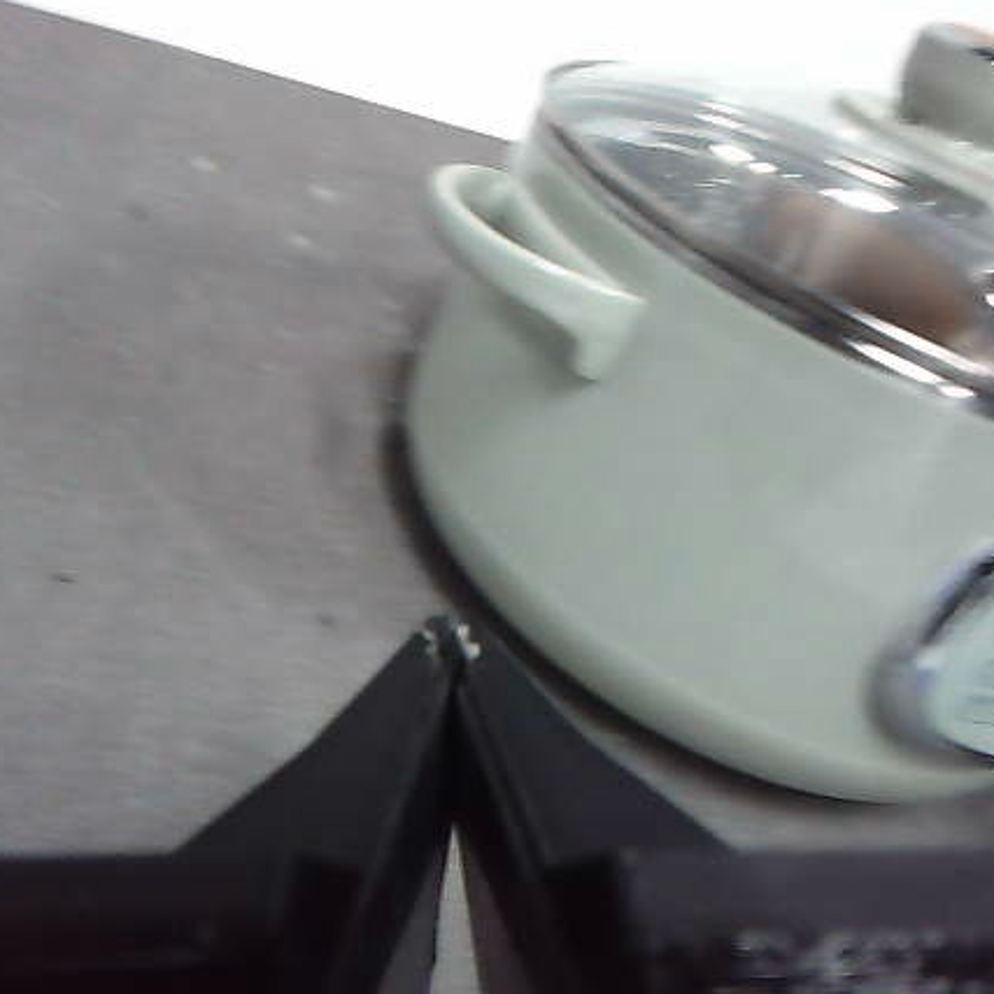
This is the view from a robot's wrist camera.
Question: Lateral shift needed to align the end effector with the steamer at 713,555, in m? Number only. Count right as positive.
Answer: +0.064

Question: How much distance separates the camera from the steamer at 713,555, in m? Number only.
Answer: 0.258

